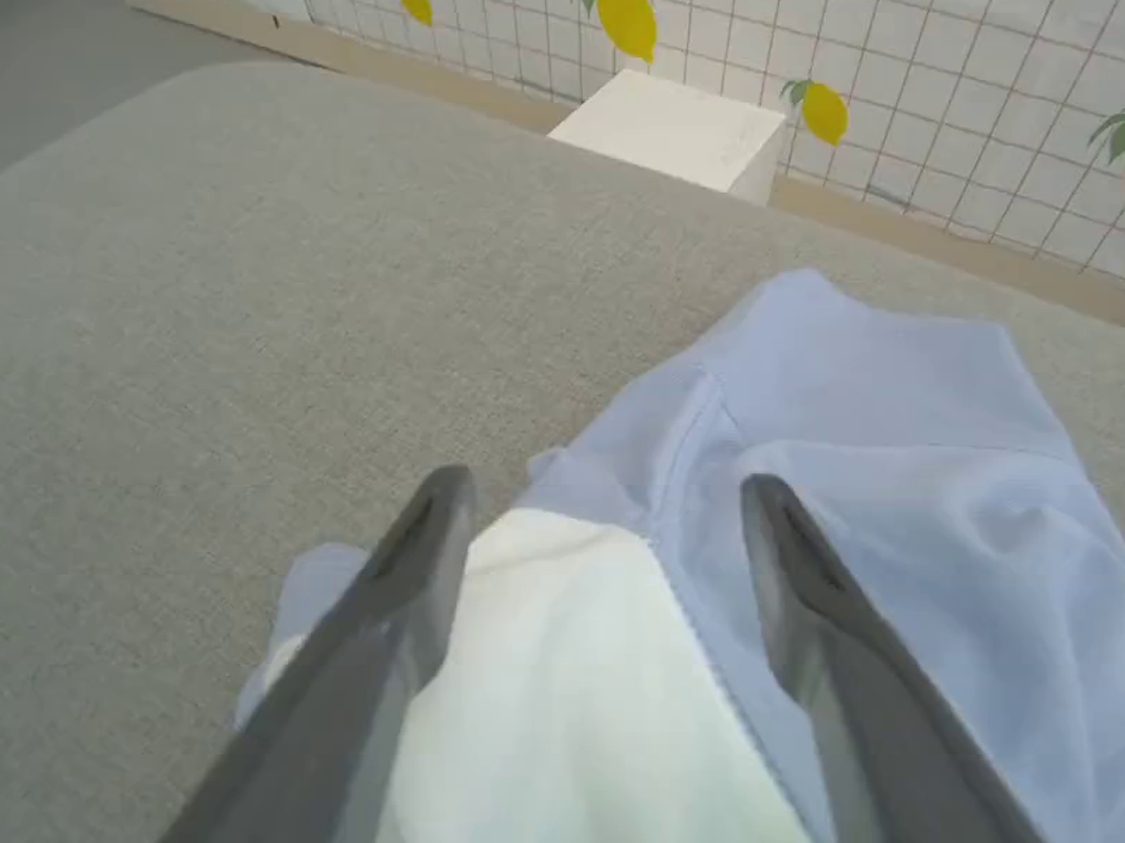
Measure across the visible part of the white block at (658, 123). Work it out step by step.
Actual size ≈ 24.2 cm
Edge pixels: (586, 101), (778, 160)
Apparent size = sqrt((778 - 586)^2 + (160 - 101)^2) = 201 px
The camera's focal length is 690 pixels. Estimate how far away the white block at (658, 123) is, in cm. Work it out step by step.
Depth = focal length * actual size / apparent size = 690 * 24.2 / 201 = 83.1 cm
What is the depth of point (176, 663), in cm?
20.8
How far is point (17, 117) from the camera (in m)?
1.150
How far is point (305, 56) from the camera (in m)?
1.184
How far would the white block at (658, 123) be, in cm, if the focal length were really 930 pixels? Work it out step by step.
Depth = focal length * actual size / apparent size = 930 * 24.2 / 201 = 112.0 cm
